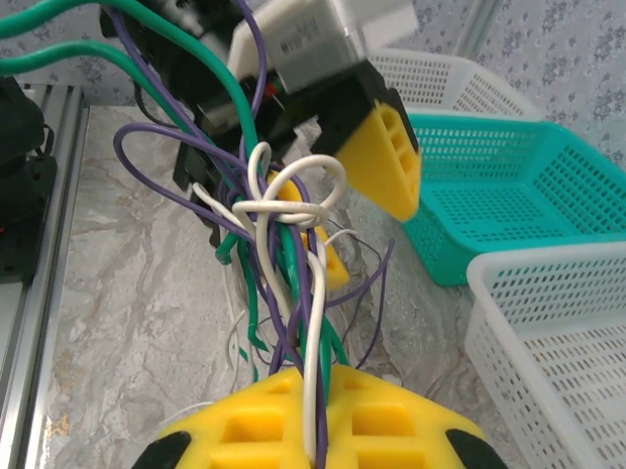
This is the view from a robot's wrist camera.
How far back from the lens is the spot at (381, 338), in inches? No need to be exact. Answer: Roughly 16 inches.
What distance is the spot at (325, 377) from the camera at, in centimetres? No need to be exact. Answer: I'd say 7 centimetres.
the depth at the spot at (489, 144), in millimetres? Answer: That's 617 millimetres.
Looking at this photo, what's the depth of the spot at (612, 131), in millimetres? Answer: Approximately 576 millimetres.
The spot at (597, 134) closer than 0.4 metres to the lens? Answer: no
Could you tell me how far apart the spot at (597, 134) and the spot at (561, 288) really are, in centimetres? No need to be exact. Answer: My estimate is 32 centimetres.
